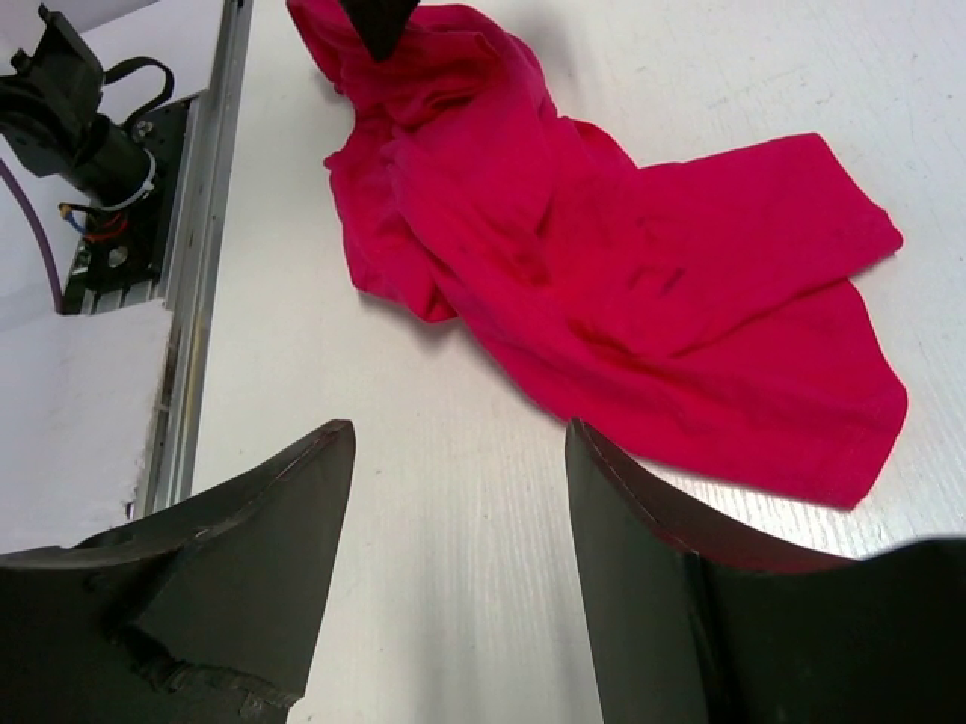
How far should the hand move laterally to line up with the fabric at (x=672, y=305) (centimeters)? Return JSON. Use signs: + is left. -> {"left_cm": -11.1}
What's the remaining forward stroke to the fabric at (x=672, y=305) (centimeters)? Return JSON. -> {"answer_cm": 15.7}
